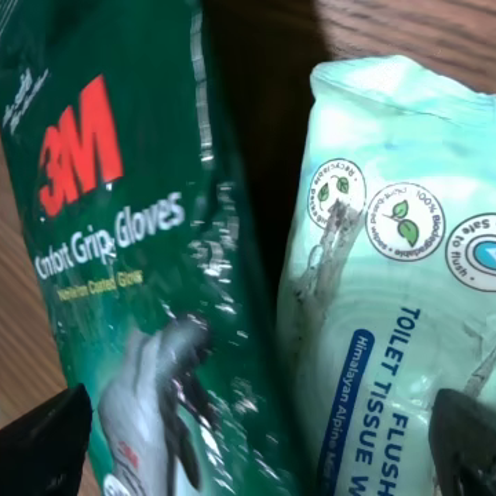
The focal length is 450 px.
- EE-frame delta to the green packet located at (120, 146): Left 0.04 m / up 0.05 m / forward 0.04 m.
